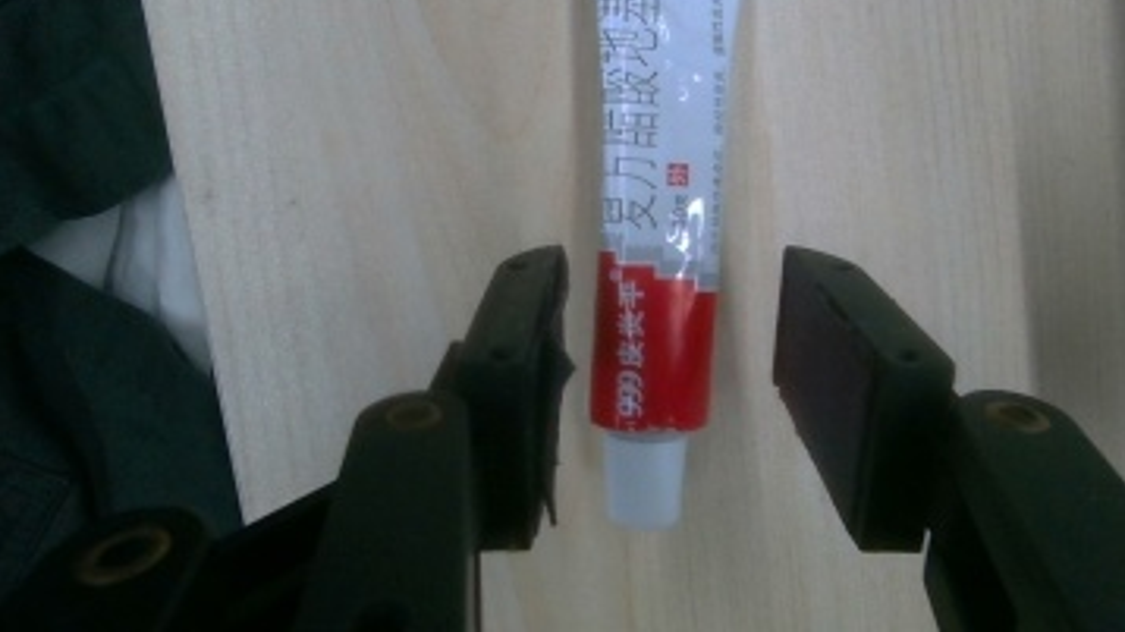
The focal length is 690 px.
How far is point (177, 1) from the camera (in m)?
0.121
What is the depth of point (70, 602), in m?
0.050
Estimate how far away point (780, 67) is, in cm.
12.8
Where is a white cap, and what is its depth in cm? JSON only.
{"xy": [645, 454], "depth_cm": 10.7}
